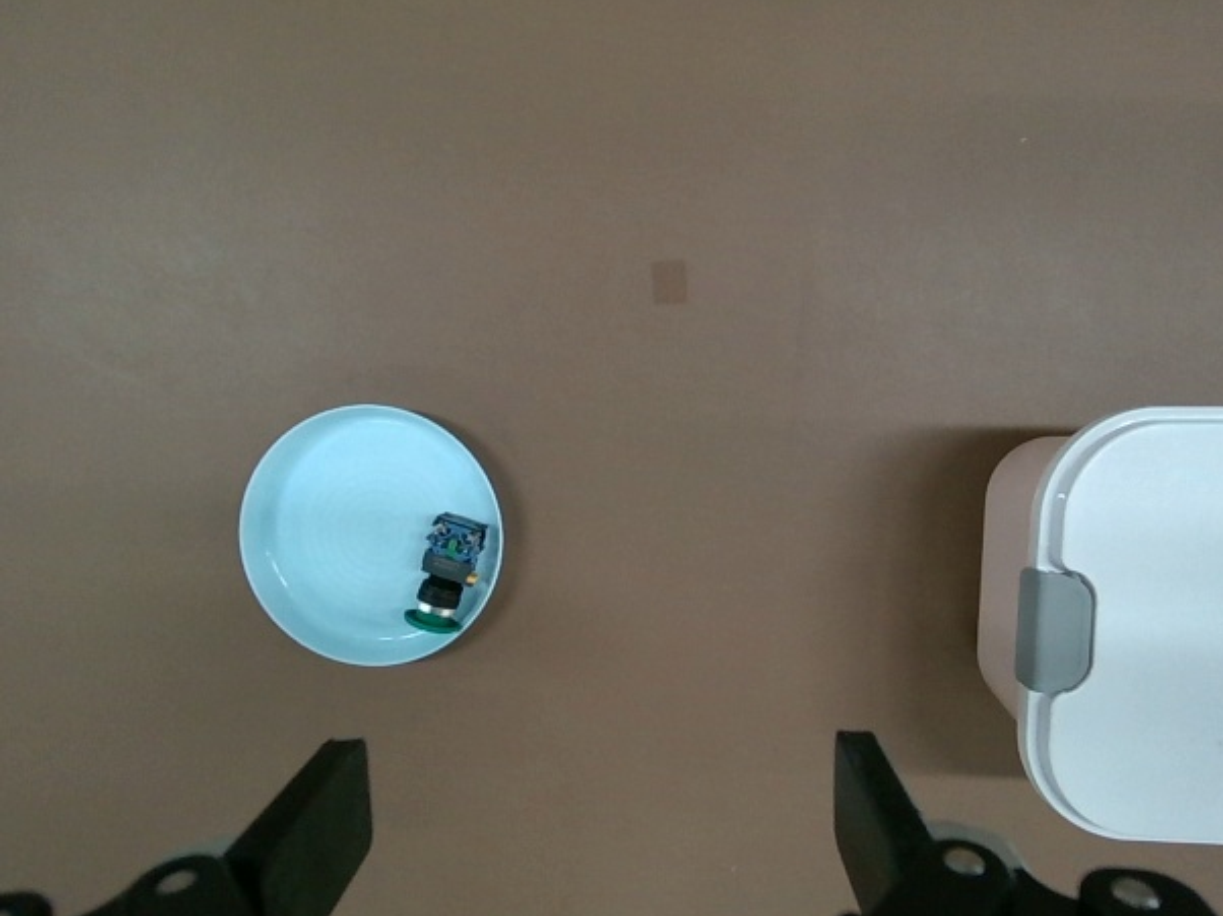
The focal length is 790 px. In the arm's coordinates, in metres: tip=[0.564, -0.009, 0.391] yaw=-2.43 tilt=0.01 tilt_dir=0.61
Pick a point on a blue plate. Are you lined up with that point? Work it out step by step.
Blue plate: at (350, 488)
Going straight down, the gripper lands at: (649, 490)
Offset right in the picture ≈ -0.212 m
Offset up in the picture ≈ 0.005 m
Picture right, in the arm's axes = (cos(yaw), sin(yaw)) = (cos(-2.43), sin(-2.43)) = (-0.757, -0.653)
Picture up, in the arm's axes = (-sin(yaw), cos(yaw)) = (0.653, -0.757)
Move = offset right × picture right + offset up × picture up = -0.212 × (-0.757, -0.653) + 0.005 × (0.653, -0.757) = (0.164, 0.135) m
New position = tip + move = (0.564, -0.009) + (0.164, 0.135) = (0.728, 0.126) m
Distance to move = √(0.164² + 0.135²) = 0.212 m
Lined up (within 0.02 m)? 0.212 ≥ 0.02, so no
